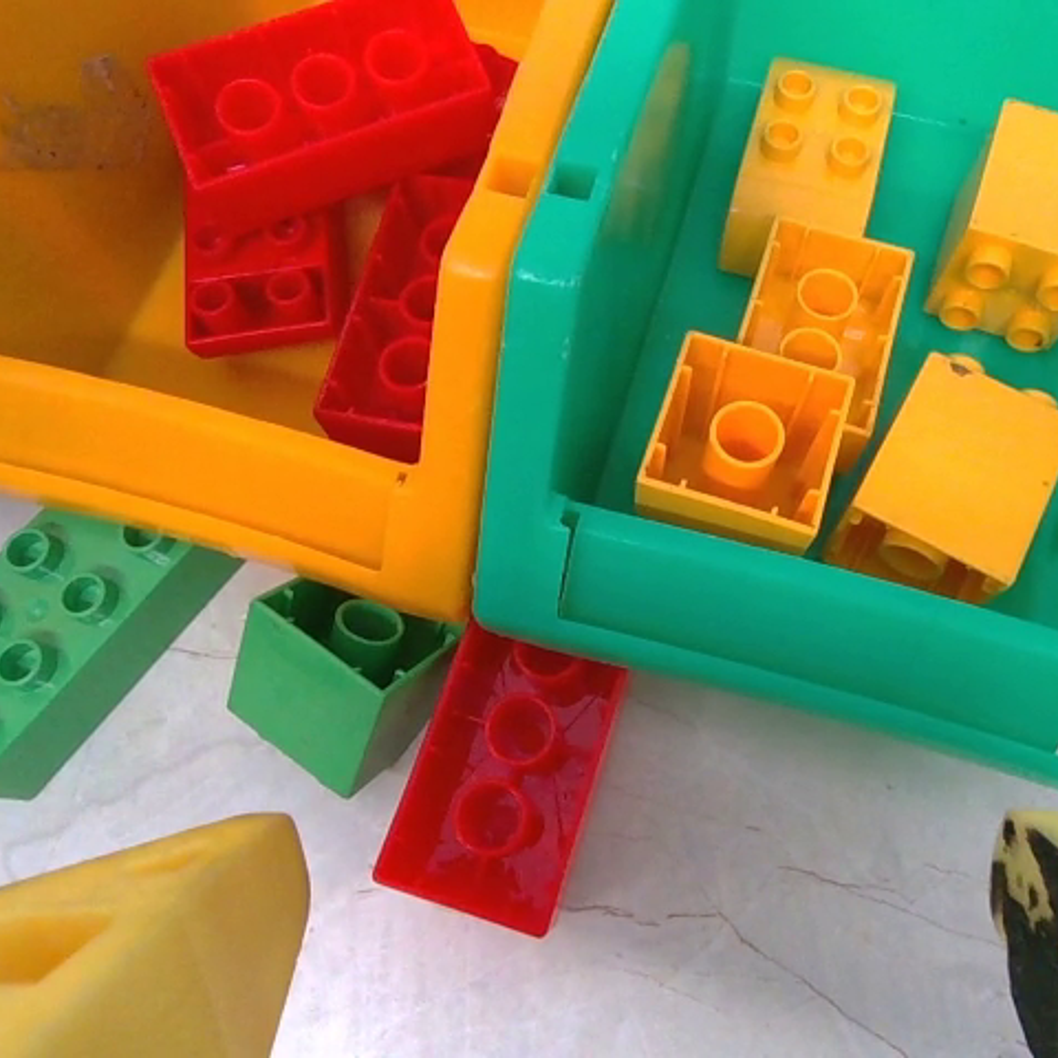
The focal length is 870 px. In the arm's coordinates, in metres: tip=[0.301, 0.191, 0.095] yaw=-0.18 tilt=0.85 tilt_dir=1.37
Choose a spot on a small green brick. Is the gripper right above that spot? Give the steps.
Small green brick: at (80, 605)
Going straight down, the gripper lands at: (640, 873)
Error right in the picture ≈ -0.111 m
Error up in the picture ≈ 0.049 m
Picture right, in the arm's axes = (cos(yaw), sin(yaw)) = (cos(-0.18), sin(-0.18)) = (0.984, -0.179)
Picture up, in the arm's axes = (-sin(yaw), cos(yaw)) = (0.179, 0.984)
Move = error right * picture right + error up * picture up = -0.111 * (0.984, -0.179) + 0.049 * (0.179, 0.984) = (-0.100, 0.068) m
New position = tip + move = (0.301, 0.191) + (-0.100, 0.068) = (0.201, 0.259) m
Distance to move = sqrt((-0.100)^2 + 0.068^2) = 0.121 m
Lined up (within 0.02 m)? 0.121 >= 0.02, so no
